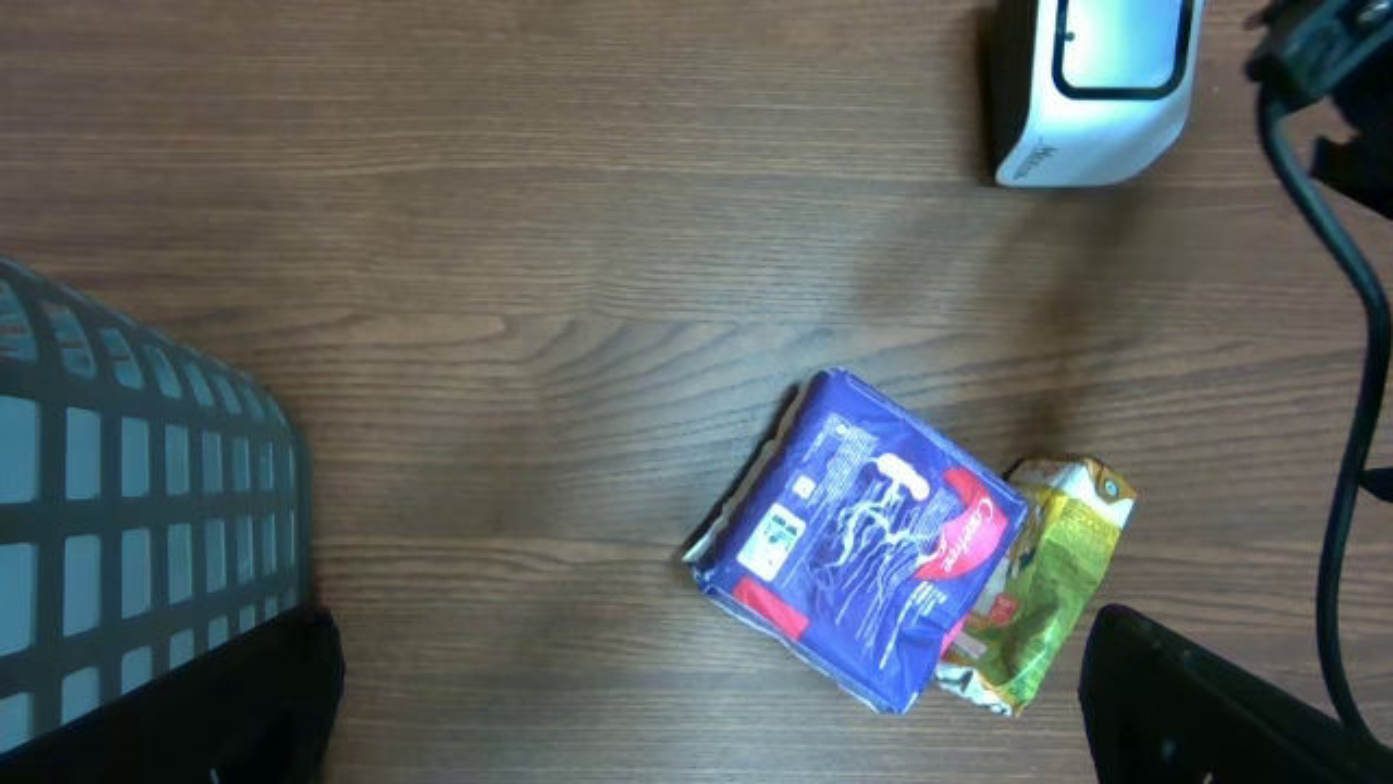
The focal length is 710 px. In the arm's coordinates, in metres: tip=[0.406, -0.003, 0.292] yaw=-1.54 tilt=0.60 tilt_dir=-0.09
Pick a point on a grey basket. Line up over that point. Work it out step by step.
Grey basket: at (153, 447)
Where the gripper would land: (654, 528)
Error right in the image ~ -0.168 m
Error up in the image ~ 0.033 m
Image right, in the arm's axes = (cos(yaw), sin(yaw)) = (cos(-1.54), sin(-1.54)) = (0.031, -1.000)
Image up, in the arm's axes = (-sin(yaw), cos(yaw)) = (1.000, 0.031)
Move = error right * image right + error up * image up = -0.168 * (0.031, -1.000) + 0.033 * (1.000, 0.031) = (0.028, 0.169) m
New position = tip + move = (0.406, -0.003) + (0.028, 0.169) = (0.434, 0.166) m
Distance to move = sqrt(0.028**2 + 0.169**2) = 0.171 m
Lined up before moving (within 0.02 m)? 0.171 >= 0.02, so no
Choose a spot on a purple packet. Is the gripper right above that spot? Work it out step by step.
Purple packet: at (849, 552)
Where the gripper would land: (654, 528)
Error right in the image ~ 0.092 m
Error up in the image ~ -0.008 m
Image right, in the arm's axes = (cos(yaw), sin(yaw)) = (cos(-1.54), sin(-1.54)) = (0.031, -1.000)
Image up, in the arm's axes = (-sin(yaw), cos(yaw)) = (1.000, 0.031)
Move = error right * image right + error up * image up = 0.092 * (0.031, -1.000) + (-0.008) * (1.000, 0.031) = (-0.005, -0.092) m
New position = tip + move = (0.406, -0.003) + (-0.005, -0.092) = (0.401, -0.095) m
Distance to move = sqrt((-0.005)**2 + (-0.092)**2) = 0.092 m
Lined up (within 0.02 m)? 0.092 >= 0.02, so no
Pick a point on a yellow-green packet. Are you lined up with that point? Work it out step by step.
Yellow-green packet: at (1048, 578)
Where the gripper would land: (654, 528)
Error right in the image ~ 0.194 m
Error up in the image ~ -0.022 m
Image right, in the arm's axes = (cos(yaw), sin(yaw)) = (cos(-1.54), sin(-1.54)) = (0.031, -1.000)
Image up, in the arm's axes = (-sin(yaw), cos(yaw)) = (1.000, 0.031)
Move = error right * image right + error up * image up = 0.194 * (0.031, -1.000) + (-0.022) * (1.000, 0.031) = (-0.016, -0.195) m
New position = tip + move = (0.406, -0.003) + (-0.016, -0.195) = (0.390, -0.198) m
Distance to move = sqrt((-0.016)**2 + (-0.195)**2) = 0.196 m
Lined up (within 0.02 m)? 0.196 >= 0.02, so no
